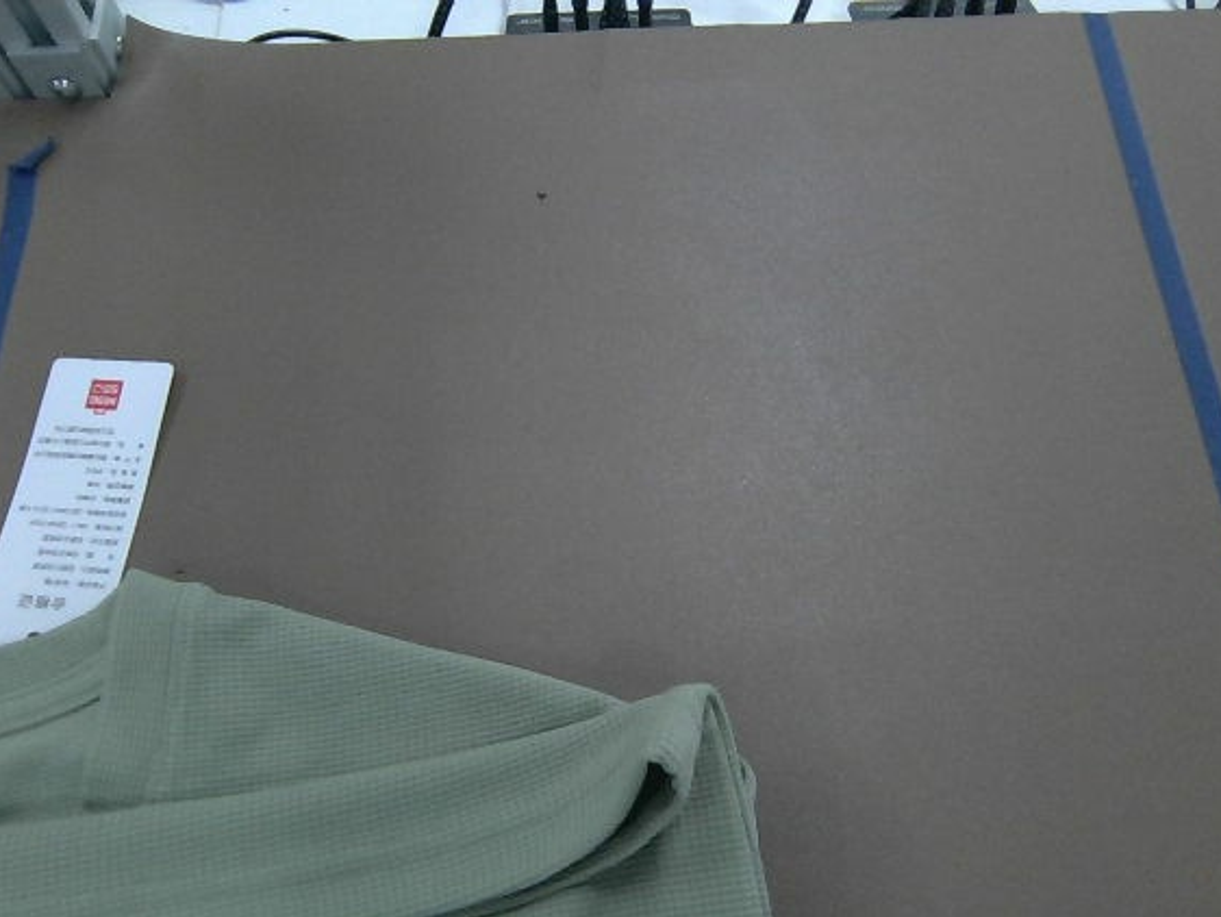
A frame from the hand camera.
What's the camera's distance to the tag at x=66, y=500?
31.1 cm.

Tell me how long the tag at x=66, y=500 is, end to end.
9.2 cm.

